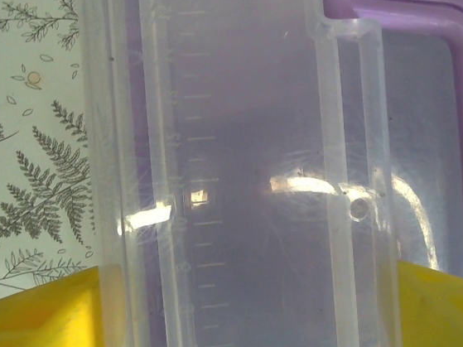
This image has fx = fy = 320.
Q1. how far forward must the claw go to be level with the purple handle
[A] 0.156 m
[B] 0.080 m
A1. A

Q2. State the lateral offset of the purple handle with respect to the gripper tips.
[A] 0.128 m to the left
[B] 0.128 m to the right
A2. B

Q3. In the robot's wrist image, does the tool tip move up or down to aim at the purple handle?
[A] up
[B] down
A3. A

